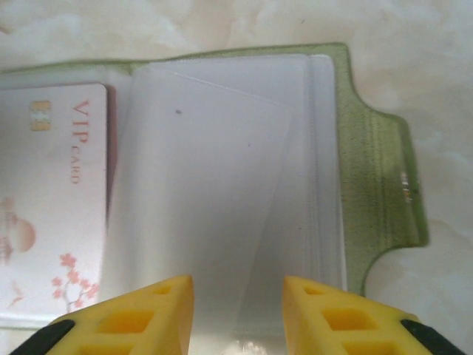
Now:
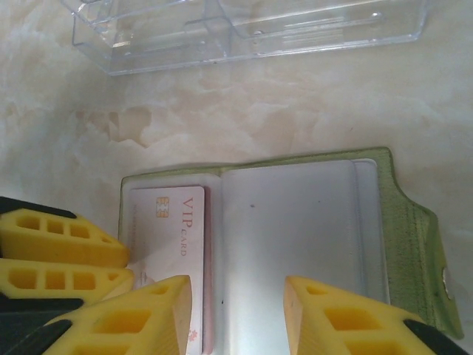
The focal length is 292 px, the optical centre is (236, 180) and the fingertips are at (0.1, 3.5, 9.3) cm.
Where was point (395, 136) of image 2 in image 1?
[353, 31]
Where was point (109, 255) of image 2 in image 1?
out of view
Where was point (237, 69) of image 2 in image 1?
out of view
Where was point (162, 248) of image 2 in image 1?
[41, 175]
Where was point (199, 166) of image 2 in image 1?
[97, 60]
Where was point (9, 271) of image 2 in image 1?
out of view
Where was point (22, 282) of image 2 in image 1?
out of view
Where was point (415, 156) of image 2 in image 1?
[373, 55]
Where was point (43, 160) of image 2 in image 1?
out of view
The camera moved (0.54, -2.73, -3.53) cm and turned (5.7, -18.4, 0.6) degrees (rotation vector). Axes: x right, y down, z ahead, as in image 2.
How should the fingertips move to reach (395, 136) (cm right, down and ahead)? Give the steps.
In image 1: (353, 31)
Lens distortion: small
With the camera's turn undone = (353, 31) rotated by (-5.7, 18.4, -0.6) degrees = (471, 38)
Shift in y = 38 - 136 = -98 px
Pixels from centre = 38 - 180 = -142 px
Depth = (focal length · move down - pixels from centre · move ahead) / shift = (292 · (-2.73) - (-142) · (-3.53)) / (-98) = (-797.16 - 501.26) / (-98) = -1298.42 / (-98) = 13.2 cm
Right of the camera = (x - centre x) · depth / focal length = (395 - 236) · 13.2 / 292 = 7.2 cm
Down from the camera = (y - centre y) · depth / focal length = (136 - 180) · 13.2 / 292 = -2.0 cm
Offset = (right, down, depth) - fingertips = (7.2, -2.0, 13.2) - (0.1, 3.5, 9.3) = (7.1, -5.5, 3.9) cm
Would closing now pinch that exact spot? no
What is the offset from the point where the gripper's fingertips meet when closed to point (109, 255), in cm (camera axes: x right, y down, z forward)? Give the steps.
In image 1: out of view, so can't triangulate
Depth ≈ 15.9 cm
Right of the camera = (x - centre x) · depth / focal length = (109 - 236) · 15.9 / 292 = -6.9 cm
Down from the camera = (y - centre y) · depth / focal length = (255 - 180) · 15.9 / 292 = 4.1 cm
Offset = (right, down, depth) - fingertips = (-6.9, 4.1, 15.9) - (0.1, 3.5, 9.3) = (-7.0, 0.6, 6.6) cm
Would closing now pinch that exact spot? no
